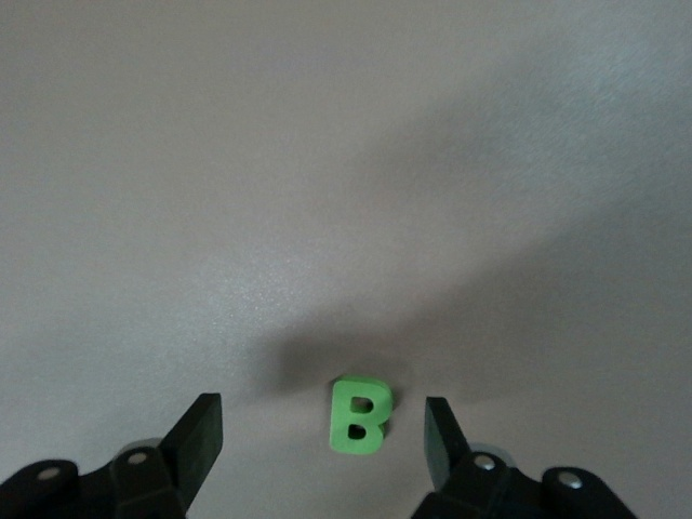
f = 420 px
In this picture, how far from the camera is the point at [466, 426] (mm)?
Close to 179 mm.
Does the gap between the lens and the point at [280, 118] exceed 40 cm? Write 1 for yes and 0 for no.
0
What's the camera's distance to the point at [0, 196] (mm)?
Looks like 196 mm.
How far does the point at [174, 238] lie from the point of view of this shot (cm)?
Maybe 18.8 cm.
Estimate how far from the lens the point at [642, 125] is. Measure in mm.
Roughly 163 mm from the viewpoint.
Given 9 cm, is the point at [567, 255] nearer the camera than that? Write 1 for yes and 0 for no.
0
